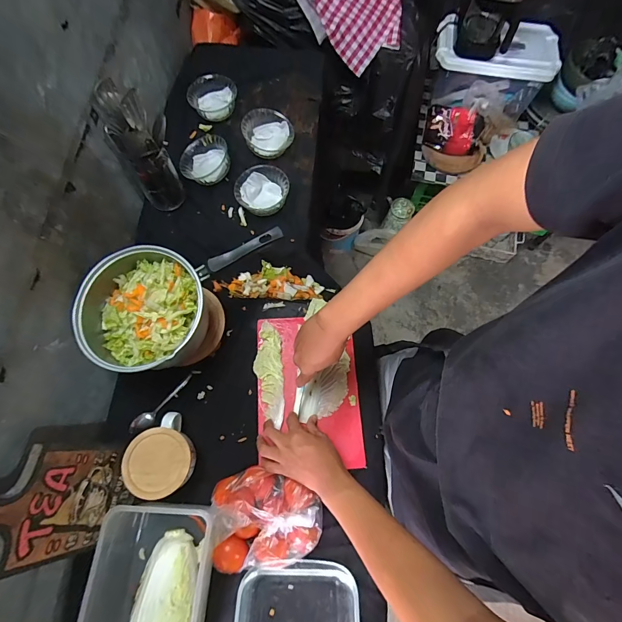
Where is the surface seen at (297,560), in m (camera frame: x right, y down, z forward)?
(-0.021, 0.371, 0.509)

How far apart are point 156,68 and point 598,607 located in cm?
102.7

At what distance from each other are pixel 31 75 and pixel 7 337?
1.086ft

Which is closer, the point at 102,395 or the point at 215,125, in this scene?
the point at 102,395

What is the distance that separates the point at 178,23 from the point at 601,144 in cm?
102.8

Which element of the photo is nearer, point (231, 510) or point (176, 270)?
point (231, 510)

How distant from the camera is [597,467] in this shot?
0.204 m

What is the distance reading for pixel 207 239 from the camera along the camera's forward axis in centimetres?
70.4

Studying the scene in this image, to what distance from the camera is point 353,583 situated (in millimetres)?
497

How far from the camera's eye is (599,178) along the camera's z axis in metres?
0.223

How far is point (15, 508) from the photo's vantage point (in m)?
0.388

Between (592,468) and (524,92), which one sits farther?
(524,92)

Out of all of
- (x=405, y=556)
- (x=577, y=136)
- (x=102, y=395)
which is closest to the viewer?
(x=577, y=136)

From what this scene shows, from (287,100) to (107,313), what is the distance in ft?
2.077

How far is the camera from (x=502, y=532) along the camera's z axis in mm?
284

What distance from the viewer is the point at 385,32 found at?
885 mm

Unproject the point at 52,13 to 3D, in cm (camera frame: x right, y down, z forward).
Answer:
(-34.7, -39.9, 45.9)

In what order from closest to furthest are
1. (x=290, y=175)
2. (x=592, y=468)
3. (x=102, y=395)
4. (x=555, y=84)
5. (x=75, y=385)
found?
(x=592, y=468)
(x=75, y=385)
(x=102, y=395)
(x=290, y=175)
(x=555, y=84)

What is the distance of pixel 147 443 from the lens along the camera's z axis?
0.530 metres

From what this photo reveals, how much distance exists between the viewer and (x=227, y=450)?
597 millimetres

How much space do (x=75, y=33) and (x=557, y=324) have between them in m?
0.716

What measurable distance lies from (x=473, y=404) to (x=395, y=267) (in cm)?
16.3

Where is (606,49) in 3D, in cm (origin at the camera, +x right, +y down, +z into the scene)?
(95.6, -84.5, 110.4)
